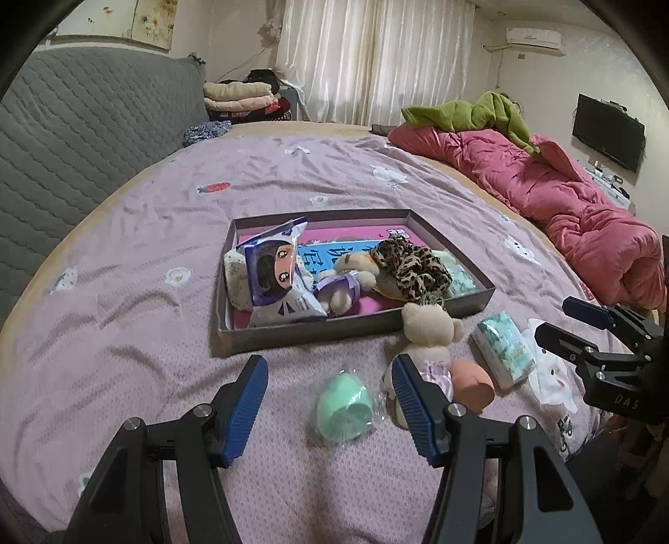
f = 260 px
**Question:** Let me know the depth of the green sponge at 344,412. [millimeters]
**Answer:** 160 mm

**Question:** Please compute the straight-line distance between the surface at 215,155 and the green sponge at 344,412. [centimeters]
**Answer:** 78.5 cm

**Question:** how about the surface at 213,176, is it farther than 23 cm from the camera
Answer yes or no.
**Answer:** yes

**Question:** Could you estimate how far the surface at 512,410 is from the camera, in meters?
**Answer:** 0.186 m

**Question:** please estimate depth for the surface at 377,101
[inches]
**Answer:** 86.4 in

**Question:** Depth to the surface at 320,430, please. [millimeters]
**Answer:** 161 mm

